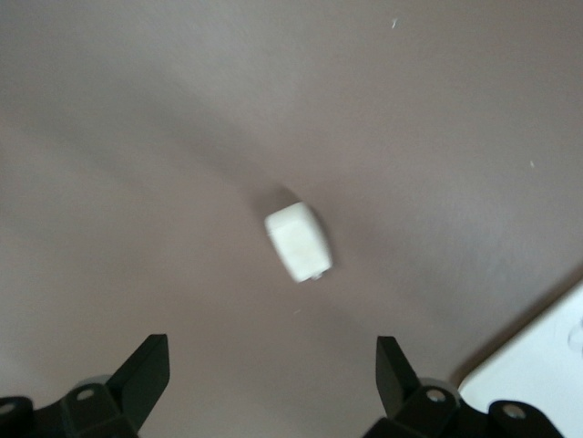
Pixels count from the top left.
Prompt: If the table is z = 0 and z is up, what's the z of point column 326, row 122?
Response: 0 millimetres.

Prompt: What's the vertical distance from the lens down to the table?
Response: 310 millimetres.

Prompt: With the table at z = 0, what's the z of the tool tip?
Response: 167 millimetres.

